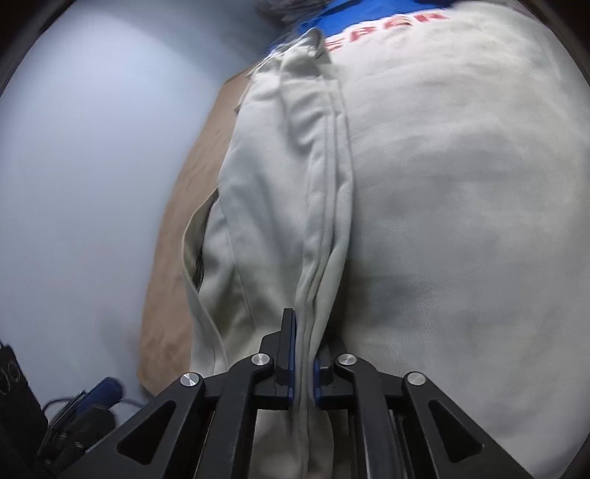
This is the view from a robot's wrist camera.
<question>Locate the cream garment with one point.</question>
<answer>(442, 184)</answer>
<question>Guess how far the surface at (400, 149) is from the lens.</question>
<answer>about 118 millimeters</answer>
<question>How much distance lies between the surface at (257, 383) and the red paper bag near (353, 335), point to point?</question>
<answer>I don't see a red paper bag.</answer>
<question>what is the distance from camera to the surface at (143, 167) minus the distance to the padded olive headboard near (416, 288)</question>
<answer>I can't answer that: there isn't a padded olive headboard in the photo.</answer>
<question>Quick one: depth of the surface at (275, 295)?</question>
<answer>about 127 millimeters</answer>
